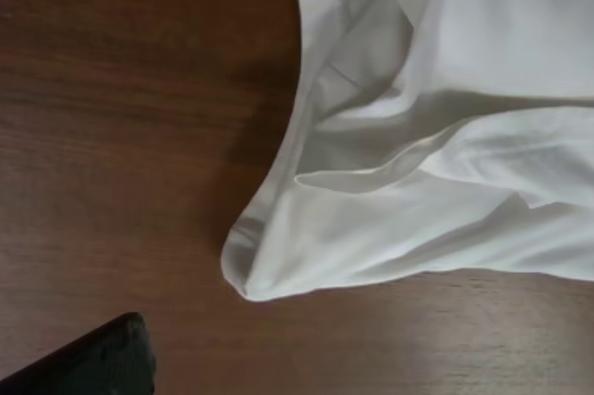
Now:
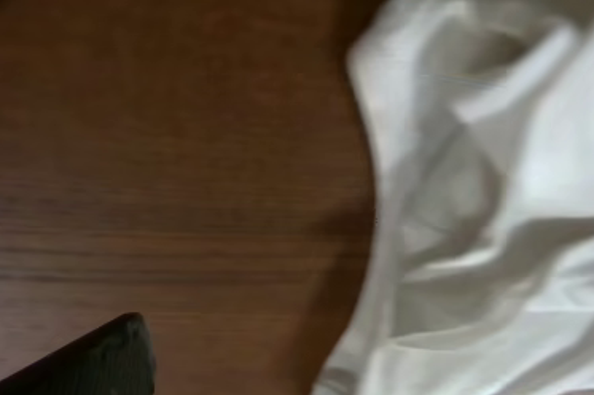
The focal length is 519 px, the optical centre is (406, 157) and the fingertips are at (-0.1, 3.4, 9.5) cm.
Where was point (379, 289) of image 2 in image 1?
[294, 138]
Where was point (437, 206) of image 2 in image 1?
[353, 59]
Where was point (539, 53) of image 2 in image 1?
out of view
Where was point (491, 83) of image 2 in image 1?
out of view
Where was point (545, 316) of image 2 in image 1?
[454, 185]
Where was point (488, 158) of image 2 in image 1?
[404, 15]
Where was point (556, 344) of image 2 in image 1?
[465, 218]
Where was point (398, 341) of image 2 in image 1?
[303, 178]
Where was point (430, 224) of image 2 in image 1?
[346, 77]
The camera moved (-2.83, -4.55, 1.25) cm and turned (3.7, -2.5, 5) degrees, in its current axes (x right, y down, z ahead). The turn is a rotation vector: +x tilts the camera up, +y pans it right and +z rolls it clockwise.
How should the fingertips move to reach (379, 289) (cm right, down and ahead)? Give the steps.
Match in image 1: (294, 138)
Lens distortion: small
Without the rotation = (294, 138) rotated by (-3.7, 2.5, -5) degrees = (318, 180)
Shift in y = 180 − 289 = -109 px
Pixels from centre = 180 − 157 = 23 px
Depth = (focal length × move down − pixels from centre × move ahead) / shift = (519 × (-4.55) − 23 × 1.25) / (-109) = (-2361.45 − 28.75) / (-109) = -2390.2 / (-109) = 21.9 cm
Right of the camera = (x − centre x) × depth / focal length = (379 − 406) × 21.9 / 519 = -1.1 cm
Down from the camera = (y − centre y) × depth / focal length = (289 − 157) × 21.9 / 519 = 5.6 cm
From the fingertips = (right, down, depth) − fingertips = (-1.1, 5.6, 21.9) − (-0.1, 3.4, 9.5) = (-1.0, 2.2, 12.4) cm
Would the fingertips close on that exact spot? no
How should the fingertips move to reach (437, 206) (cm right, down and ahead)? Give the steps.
Match in image 1: (353, 59)
Lens distortion: small
Without the rotation = (353, 59) rotated by (-3.7, 2.5, -5) degrees = (369, 98)
Shift in y = 98 − 206 = -108 px
Pixels from centre = 98 − 157 = -59 px
Depth = (focal length × move down − pixels from centre × move ahead) / shift = (519 × (-4.55) − (-59) × 1.25) / (-108) = (-2361.45 − (-73.75)) / (-108) = -2287.7 / (-108) = 21.2 cm
Right of the camera = (x − centre x) × depth / focal length = (437 − 406) × 21.2 / 519 = 1.3 cm
Down from the camera = (y − centre y) × depth / focal length = (206 − 157) × 21.2 / 519 = 2.0 cm
From the fingertips = (right, down, depth) − fingertips = (1.3, 2.0, 21.2) − (-0.1, 3.4, 9.5) = (1.4, -1.4, 11.7) cm
Would the fingertips close on that exact spot? no
